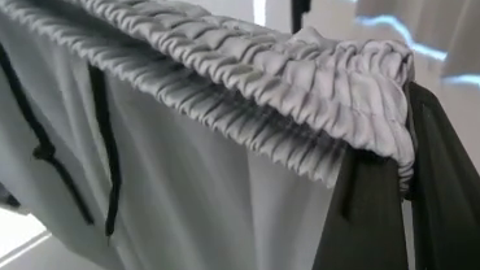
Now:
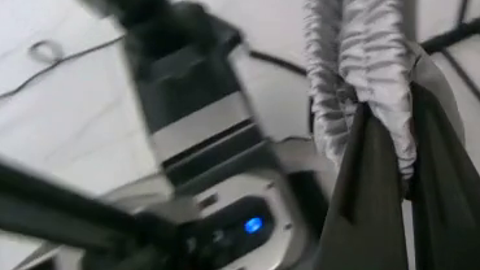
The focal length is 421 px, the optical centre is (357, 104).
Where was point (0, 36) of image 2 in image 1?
out of view
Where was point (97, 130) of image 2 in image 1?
out of view
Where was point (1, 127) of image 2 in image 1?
out of view
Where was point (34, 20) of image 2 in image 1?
out of view
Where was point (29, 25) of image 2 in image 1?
out of view
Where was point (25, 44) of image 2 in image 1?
out of view
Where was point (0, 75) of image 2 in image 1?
out of view
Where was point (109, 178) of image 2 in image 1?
out of view
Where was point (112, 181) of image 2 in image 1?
out of view
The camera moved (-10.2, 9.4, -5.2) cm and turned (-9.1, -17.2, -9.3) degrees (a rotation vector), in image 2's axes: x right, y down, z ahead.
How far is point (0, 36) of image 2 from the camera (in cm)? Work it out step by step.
Same point in image 1: out of view, so can't triangulate
Depth ≈ 131.9 cm
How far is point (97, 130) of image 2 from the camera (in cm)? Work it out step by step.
Same point in image 1: out of view, so can't triangulate
Depth ≈ 113.6 cm
